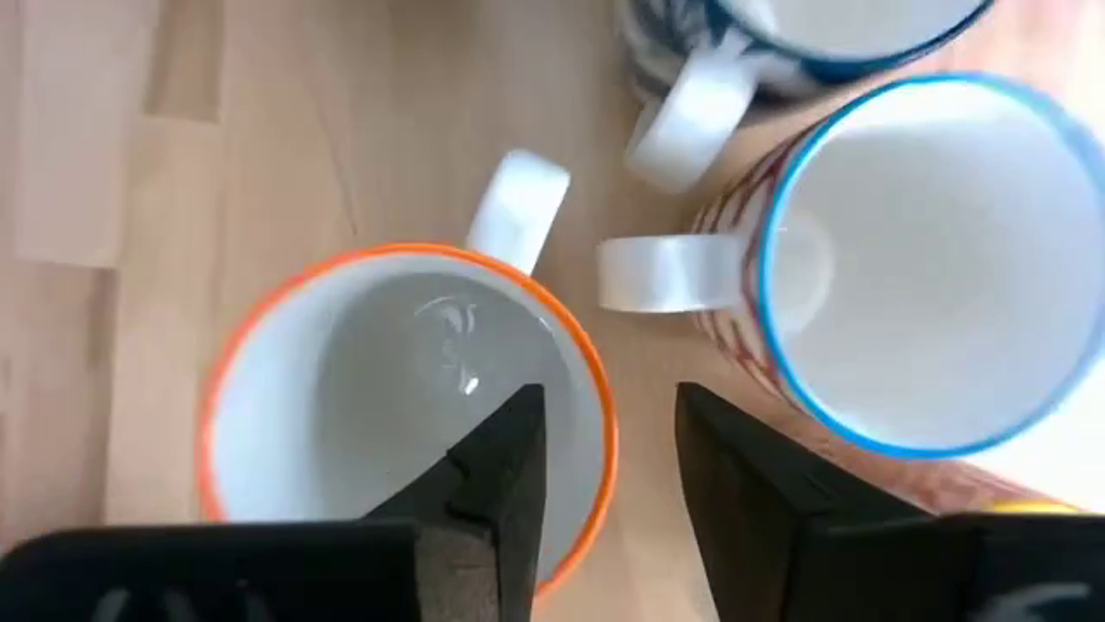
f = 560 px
What's the real length of the white handle at 684,130, longest dimension in centimeters? Digits only.

3.3

How wide is the white handle at 684,130, so I know how far to open the claw in centimeters? Digits only.

1.6

Using depth, how far is the white handle at 684,130 from the red-patterned white mug at 910,180 in centimeters? Digits only.

5.2

